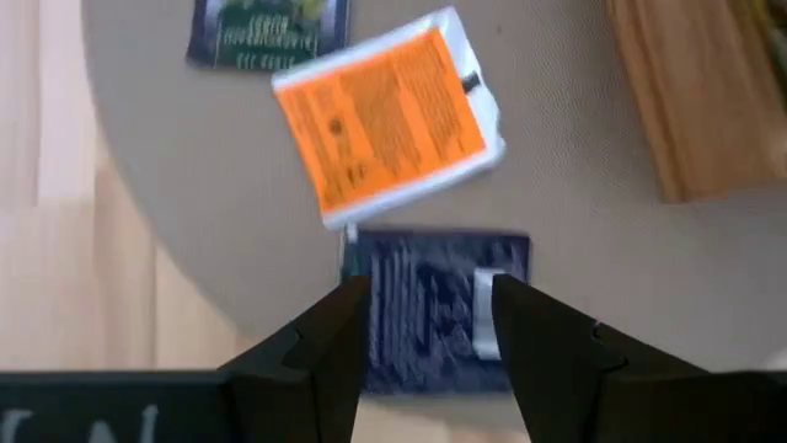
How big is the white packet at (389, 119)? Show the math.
Real size: about 7.8 cm
Edges: (302, 152), (485, 83)
Size in pixels = sqrt((485 - 302)^2 + (152 - 83)^2) = 196 px
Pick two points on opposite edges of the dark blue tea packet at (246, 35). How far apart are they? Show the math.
Real size: about 6.4 cm
Edges: (192, 35), (346, 35)
Size in pixels = 346 - 192 = 154 px
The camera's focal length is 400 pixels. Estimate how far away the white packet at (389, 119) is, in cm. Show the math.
Distance from the camera = focal length * real size / size in pixels = 400 * 7.8 / 196 = 15.9 cm
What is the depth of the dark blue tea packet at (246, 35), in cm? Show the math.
Distance from the camera = focal length * real size / size in pixels = 400 * 6.4 / 154 = 16.6 cm
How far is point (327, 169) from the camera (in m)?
0.159
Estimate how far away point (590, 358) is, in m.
0.061
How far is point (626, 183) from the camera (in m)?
0.167
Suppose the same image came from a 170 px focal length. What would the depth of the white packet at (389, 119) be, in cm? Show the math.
Distance from the camera = focal length * real size / size in pixels = 170 * 7.8 / 196 = 6.8 cm
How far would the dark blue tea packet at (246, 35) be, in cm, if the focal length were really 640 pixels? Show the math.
Distance from the camera = focal length * real size / size in pixels = 640 * 6.4 / 154 = 26.6 cm
